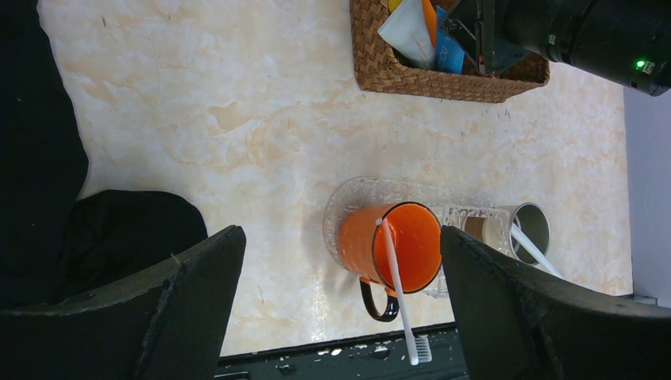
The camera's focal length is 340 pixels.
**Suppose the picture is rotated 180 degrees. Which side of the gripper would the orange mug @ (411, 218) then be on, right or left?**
left

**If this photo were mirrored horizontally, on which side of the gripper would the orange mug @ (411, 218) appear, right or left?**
left

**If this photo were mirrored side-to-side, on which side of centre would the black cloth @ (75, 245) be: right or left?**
right

